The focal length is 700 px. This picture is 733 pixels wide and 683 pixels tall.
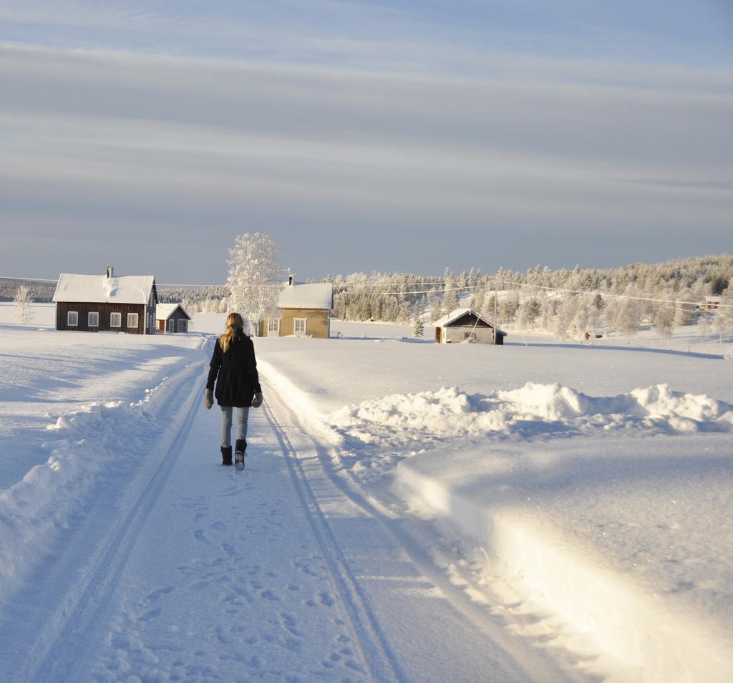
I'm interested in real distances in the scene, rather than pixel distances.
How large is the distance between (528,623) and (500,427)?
24.1 feet

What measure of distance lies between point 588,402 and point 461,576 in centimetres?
888

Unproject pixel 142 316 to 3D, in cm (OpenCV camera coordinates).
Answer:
(-2280, -258, 7106)

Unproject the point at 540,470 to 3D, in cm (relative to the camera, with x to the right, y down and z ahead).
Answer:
(198, 146, 793)

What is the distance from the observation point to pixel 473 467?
8547 mm

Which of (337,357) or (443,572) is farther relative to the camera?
(337,357)

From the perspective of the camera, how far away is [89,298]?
7119 cm

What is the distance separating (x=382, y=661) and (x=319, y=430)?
29.4 feet

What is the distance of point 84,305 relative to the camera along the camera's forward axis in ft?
235

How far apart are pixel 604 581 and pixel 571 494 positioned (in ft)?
7.68

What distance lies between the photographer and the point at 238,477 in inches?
337

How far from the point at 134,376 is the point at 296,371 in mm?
7533

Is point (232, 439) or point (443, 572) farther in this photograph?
point (232, 439)

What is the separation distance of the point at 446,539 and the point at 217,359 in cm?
436

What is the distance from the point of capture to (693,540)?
5172 mm

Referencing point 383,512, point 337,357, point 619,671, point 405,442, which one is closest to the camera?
point 619,671

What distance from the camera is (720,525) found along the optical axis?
5527 millimetres

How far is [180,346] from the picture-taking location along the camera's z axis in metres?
50.9

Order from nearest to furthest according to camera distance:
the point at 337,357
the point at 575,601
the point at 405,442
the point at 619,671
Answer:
the point at 619,671
the point at 575,601
the point at 405,442
the point at 337,357

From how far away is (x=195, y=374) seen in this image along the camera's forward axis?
2580 cm

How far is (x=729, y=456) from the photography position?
8500mm

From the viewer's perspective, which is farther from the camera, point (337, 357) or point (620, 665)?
point (337, 357)

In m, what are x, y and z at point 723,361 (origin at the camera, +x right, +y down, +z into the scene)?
(27.50, 1.52, 53.91)
